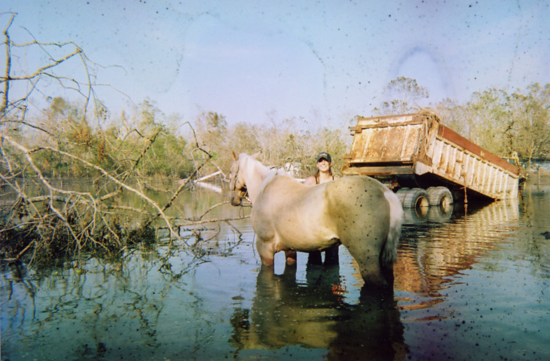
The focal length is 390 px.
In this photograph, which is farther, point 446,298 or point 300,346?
point 446,298

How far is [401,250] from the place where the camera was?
7.28 metres

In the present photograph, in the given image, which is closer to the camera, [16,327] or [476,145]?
[16,327]

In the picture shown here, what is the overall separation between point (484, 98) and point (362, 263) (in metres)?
25.3

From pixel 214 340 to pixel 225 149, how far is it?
24.9m

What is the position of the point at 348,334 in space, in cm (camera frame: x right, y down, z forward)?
(69, 144, 360)

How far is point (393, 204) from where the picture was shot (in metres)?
4.40

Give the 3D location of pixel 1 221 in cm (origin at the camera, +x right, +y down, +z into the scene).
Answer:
(-646, 97, 910)

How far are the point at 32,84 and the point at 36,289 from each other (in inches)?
126

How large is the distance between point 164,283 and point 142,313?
120cm

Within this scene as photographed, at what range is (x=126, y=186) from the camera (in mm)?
6660

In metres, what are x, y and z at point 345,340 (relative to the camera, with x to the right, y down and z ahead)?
(0.63, 1.44, 3.48)

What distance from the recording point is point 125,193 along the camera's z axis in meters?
22.3

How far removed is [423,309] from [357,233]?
1073 millimetres

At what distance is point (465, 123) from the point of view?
2820cm

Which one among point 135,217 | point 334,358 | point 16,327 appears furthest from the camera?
point 135,217

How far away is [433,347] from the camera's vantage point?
10.8ft

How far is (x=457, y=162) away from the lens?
1445cm

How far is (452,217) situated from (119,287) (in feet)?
33.5

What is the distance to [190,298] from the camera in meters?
4.76

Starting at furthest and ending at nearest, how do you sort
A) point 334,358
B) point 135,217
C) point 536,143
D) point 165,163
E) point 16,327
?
point 536,143, point 165,163, point 135,217, point 16,327, point 334,358

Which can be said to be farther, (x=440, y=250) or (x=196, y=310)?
(x=440, y=250)

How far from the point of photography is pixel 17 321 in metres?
4.03
